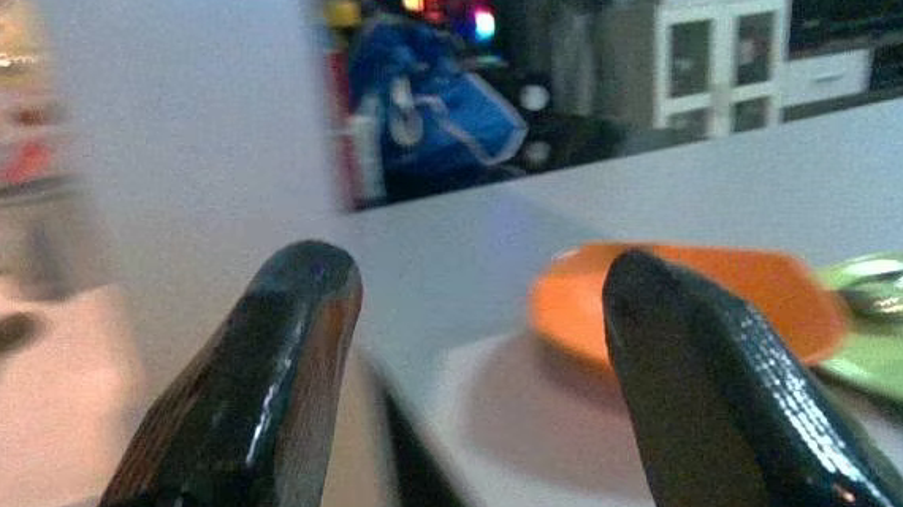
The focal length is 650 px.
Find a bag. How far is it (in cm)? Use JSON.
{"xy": [444, 121], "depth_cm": 93.2}
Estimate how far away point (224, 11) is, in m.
0.224
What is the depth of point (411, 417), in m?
0.416
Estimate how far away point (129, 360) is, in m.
0.242
